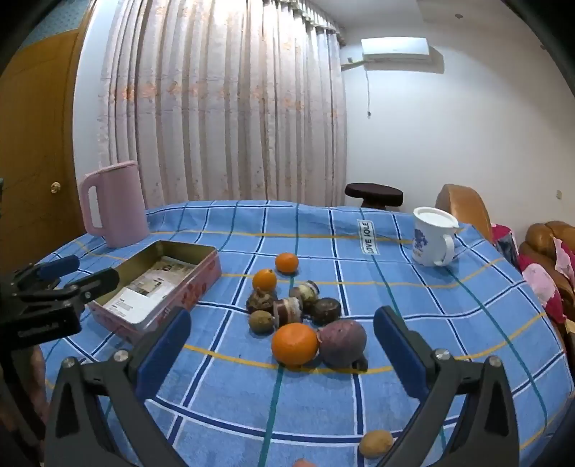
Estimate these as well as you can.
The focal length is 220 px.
The z-distance from the camera to point [146, 239] is 50.8 centimeters.
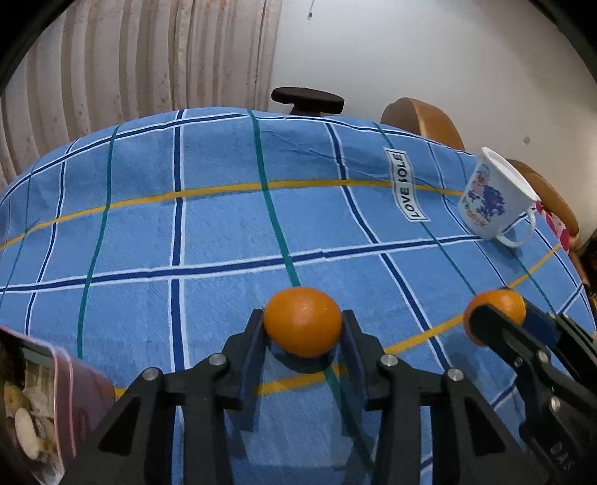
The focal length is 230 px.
The z-distance from the camera to point [158, 109] is 83.6 centimeters.
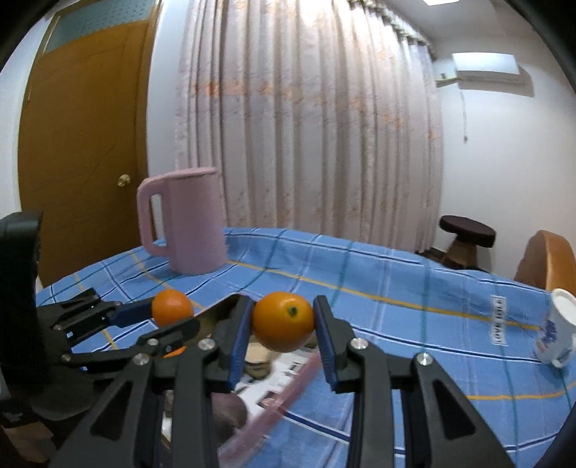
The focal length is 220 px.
The z-distance from the camera to point [455, 348] is 21.3 centimeters.
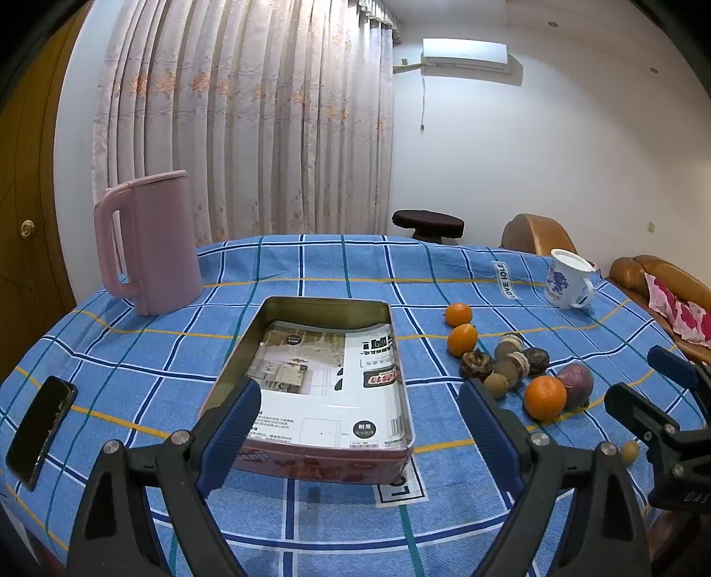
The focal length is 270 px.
The z-distance from the camera to point [390, 282] is 46.6 centimeters.
